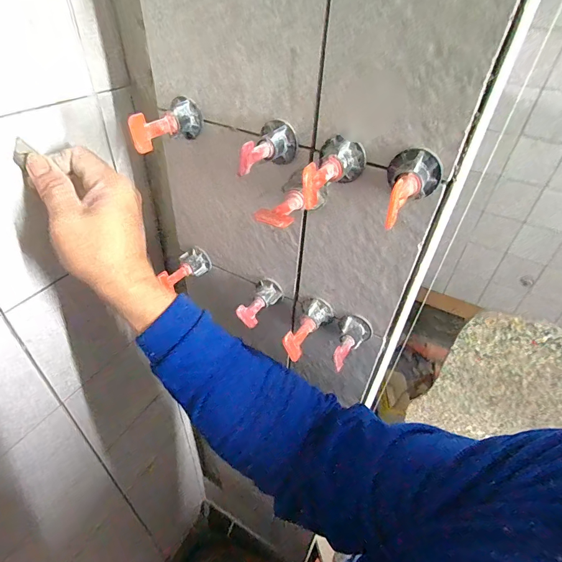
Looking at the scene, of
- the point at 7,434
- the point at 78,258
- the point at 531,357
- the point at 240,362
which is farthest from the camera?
the point at 531,357

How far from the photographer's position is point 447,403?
49.67 inches

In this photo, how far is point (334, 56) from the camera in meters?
0.214

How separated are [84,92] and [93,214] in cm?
12.1

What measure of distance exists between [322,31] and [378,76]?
1.70 inches

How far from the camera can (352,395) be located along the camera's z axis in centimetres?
39.7

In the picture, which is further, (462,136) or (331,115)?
(331,115)

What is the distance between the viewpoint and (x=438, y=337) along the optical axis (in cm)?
195.0

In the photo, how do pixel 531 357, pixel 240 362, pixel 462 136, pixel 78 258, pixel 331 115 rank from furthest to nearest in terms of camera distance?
pixel 531 357 > pixel 240 362 > pixel 78 258 > pixel 331 115 > pixel 462 136

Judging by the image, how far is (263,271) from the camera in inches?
13.82

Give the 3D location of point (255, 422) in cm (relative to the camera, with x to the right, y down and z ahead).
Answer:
(-2.3, 12.7, 31.9)

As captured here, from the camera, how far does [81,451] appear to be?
47.3cm

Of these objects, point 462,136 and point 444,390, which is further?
point 444,390

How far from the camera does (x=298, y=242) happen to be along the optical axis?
30.8 cm

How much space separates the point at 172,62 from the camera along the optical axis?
27.3 cm

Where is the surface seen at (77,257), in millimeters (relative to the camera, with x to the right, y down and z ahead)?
(-153, -18, 268)

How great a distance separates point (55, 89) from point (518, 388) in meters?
1.421

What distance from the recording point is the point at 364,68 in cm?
20.8

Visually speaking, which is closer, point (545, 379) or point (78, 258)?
point (78, 258)

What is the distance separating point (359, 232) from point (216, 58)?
0.528 ft

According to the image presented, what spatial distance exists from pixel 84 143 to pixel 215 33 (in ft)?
0.531

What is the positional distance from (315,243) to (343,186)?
0.058 meters

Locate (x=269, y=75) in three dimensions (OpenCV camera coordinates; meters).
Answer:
(-0.008, -0.138, 0.238)
